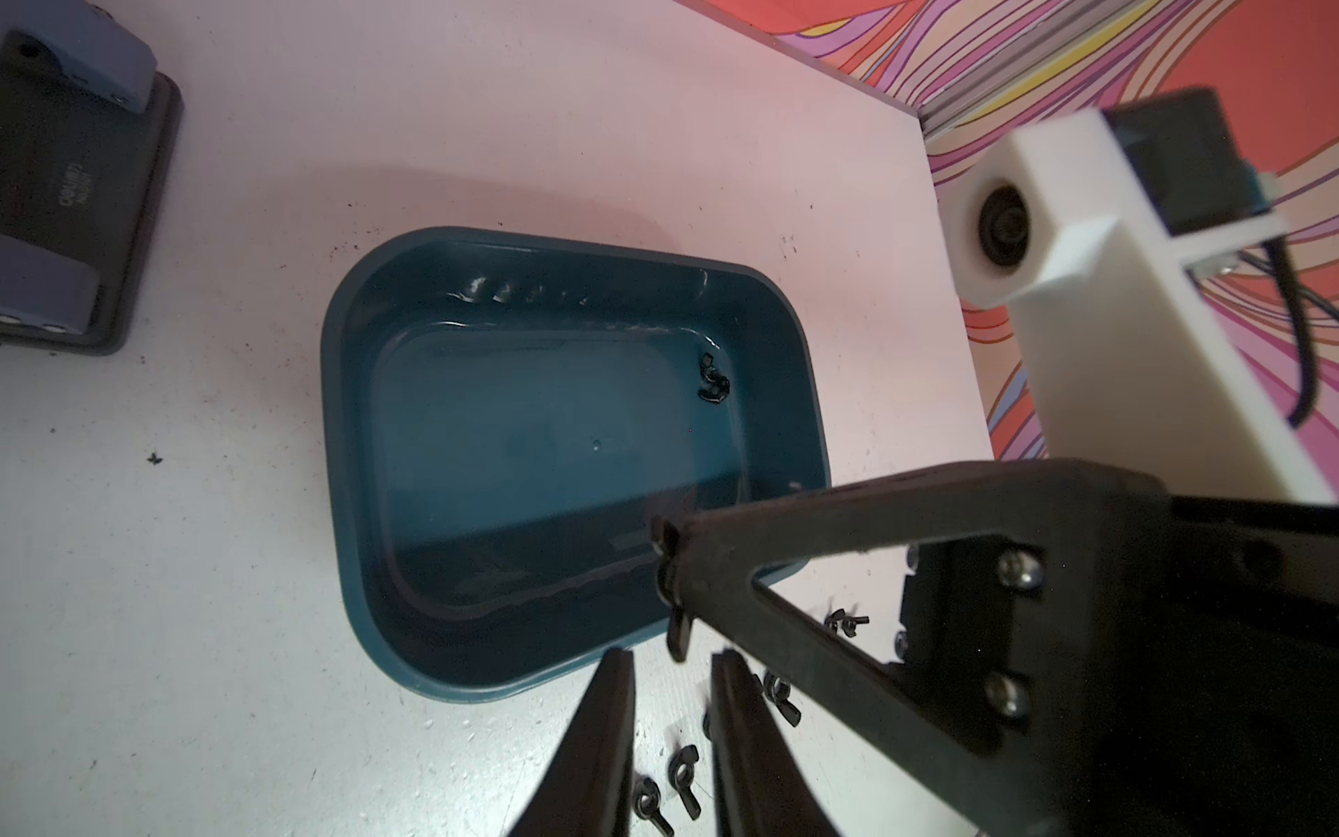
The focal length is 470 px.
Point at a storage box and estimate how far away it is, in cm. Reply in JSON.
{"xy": [340, 436], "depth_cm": 15.4}
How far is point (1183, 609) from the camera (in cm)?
7.8
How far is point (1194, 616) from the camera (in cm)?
7.7
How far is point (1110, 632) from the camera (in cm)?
8.1
